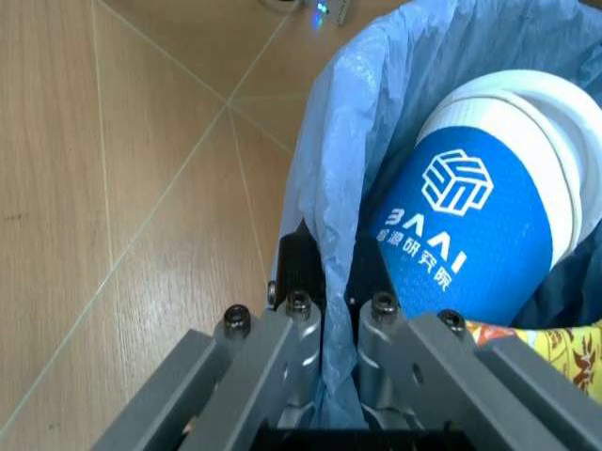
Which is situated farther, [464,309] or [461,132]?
[461,132]

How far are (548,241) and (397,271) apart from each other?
7.1 cm

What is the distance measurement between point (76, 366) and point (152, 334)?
6.3 cm

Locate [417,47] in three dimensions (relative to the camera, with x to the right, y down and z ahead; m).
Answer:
(0.054, -0.063, 0.139)

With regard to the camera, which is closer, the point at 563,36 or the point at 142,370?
the point at 563,36

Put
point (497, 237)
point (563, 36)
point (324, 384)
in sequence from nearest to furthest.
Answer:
point (324, 384) < point (497, 237) < point (563, 36)

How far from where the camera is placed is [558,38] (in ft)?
0.485

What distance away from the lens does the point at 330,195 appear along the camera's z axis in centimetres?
9.7

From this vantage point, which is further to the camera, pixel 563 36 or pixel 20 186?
pixel 20 186

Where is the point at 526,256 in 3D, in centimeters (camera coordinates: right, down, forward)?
(9.6, 0.9, 12.8)

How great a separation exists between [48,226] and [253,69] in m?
0.273

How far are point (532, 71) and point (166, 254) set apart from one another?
1.020 feet

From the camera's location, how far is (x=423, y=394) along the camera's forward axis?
75 millimetres

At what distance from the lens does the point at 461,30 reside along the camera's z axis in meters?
0.145

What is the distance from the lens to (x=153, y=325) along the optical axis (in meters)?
0.292

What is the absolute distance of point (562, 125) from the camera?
139 mm

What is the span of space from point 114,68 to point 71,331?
23.2cm

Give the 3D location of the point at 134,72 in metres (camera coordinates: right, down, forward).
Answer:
(-0.199, -0.142, 0.367)

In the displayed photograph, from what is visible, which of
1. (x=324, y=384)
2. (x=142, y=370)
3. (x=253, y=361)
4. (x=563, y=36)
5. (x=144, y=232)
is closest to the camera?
(x=253, y=361)

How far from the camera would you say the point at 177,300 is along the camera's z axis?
0.305m

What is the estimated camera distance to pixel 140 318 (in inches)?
11.46

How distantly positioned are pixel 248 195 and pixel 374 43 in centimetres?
25.8

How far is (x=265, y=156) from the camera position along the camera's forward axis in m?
0.381
